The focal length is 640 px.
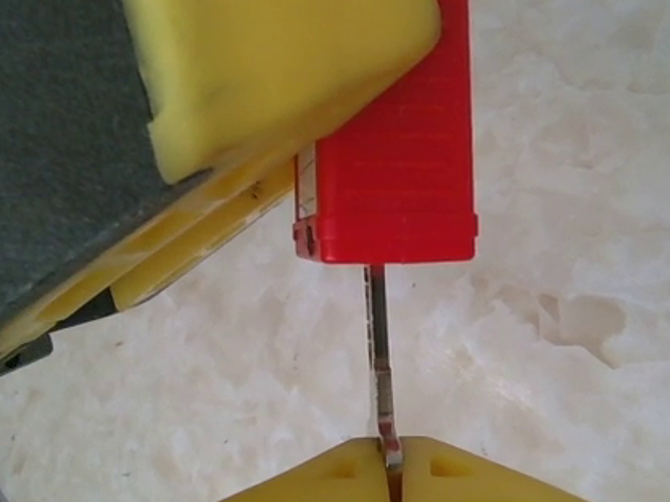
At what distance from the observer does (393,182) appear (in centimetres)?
7.9

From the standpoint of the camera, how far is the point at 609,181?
28.5cm

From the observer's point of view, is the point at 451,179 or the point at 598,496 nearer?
the point at 451,179

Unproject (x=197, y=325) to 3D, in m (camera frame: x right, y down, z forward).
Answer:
(-0.086, 0.047, 0.410)

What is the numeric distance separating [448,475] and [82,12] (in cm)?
6.5

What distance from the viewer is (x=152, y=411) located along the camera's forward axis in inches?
16.01

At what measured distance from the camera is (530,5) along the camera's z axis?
34.2 cm

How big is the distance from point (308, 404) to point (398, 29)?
0.962 ft

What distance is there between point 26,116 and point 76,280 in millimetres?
18

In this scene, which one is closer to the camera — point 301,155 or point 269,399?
point 301,155

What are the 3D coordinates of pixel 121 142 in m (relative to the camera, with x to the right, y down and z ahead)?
(-0.019, -0.010, 0.057)

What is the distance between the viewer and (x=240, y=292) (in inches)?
15.64

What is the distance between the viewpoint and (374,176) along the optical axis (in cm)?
7.9

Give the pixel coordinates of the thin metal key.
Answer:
(380, 370)

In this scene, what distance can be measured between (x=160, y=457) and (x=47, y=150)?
14.43 inches

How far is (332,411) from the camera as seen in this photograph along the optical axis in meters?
0.331

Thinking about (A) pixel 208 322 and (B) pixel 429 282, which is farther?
(A) pixel 208 322

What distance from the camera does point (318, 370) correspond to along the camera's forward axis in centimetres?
34.5
